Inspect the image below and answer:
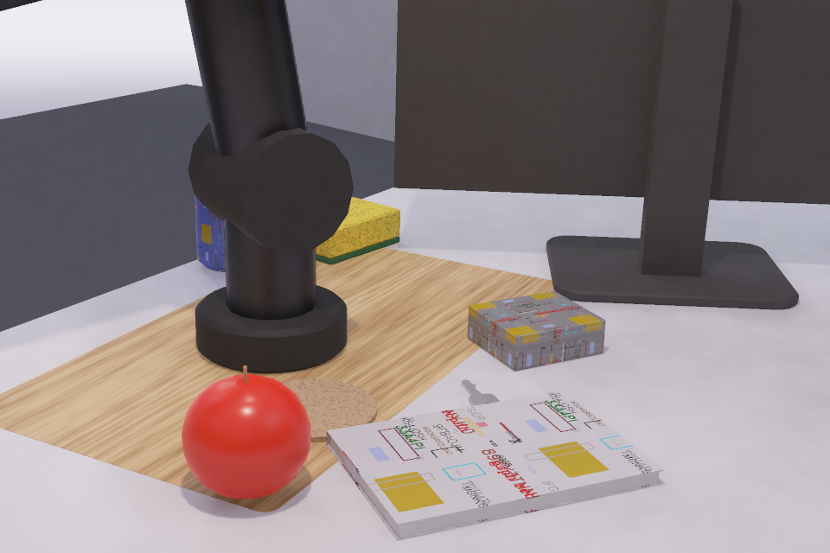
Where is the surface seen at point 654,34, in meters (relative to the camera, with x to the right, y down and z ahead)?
(0.214, -0.215, 1.024)

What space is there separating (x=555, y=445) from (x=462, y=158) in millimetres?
394

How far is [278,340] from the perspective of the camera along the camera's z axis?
85.3cm

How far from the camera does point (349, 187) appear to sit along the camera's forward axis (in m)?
0.854

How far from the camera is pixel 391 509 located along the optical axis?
66.6 centimetres

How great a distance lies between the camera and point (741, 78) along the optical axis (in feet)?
3.390

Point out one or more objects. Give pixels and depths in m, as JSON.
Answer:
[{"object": "key", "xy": [477, 395], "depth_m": 0.832}, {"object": "monitor", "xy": [625, 127], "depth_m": 1.053}]

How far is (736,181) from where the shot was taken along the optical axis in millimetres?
1065

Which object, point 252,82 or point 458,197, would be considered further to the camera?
point 458,197

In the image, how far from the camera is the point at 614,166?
106.6 centimetres

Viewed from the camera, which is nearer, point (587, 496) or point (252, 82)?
point (587, 496)

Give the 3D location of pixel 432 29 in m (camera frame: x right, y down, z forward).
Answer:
(0.016, -0.221, 1.032)

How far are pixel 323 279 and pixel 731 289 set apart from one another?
1.220 ft

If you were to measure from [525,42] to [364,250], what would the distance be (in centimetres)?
25.8

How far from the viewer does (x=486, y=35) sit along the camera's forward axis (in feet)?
3.384

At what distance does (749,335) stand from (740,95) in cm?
22.7

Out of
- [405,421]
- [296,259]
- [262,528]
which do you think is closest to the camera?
[262,528]

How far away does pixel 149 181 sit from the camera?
16.299ft
